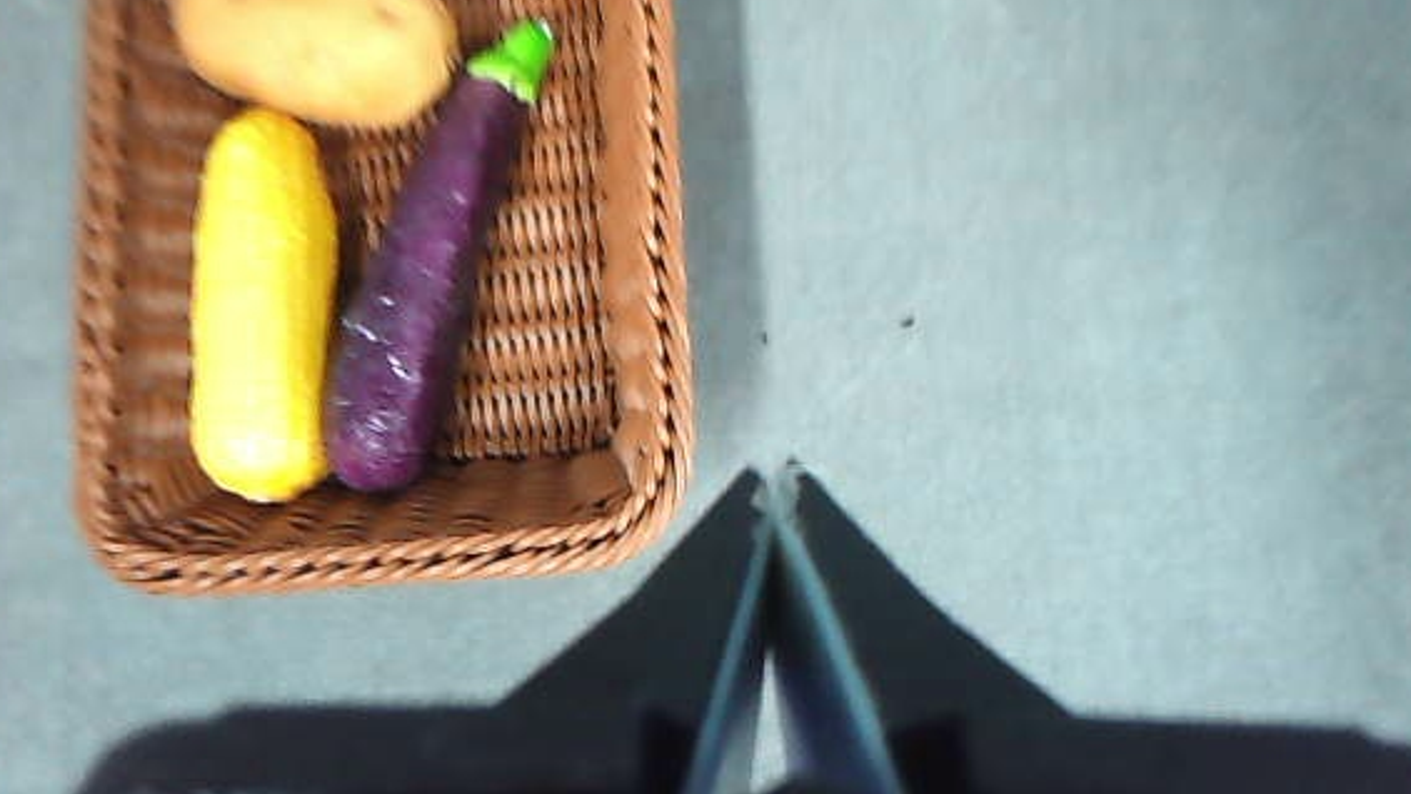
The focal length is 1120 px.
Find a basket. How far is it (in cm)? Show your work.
Location: (638, 181)
Edge pixels: (83, 155), (677, 129)
Apparent size = √((677 - 83)² + (155 - 129)²) = 595 px
True size ≈ 19.1 cm
Distance = focal length · true size / apparent size = 1120 · 19.1 / 595 = 36.0 cm
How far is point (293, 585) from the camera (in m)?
0.337
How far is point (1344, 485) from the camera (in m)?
0.394
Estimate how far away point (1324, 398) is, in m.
0.398
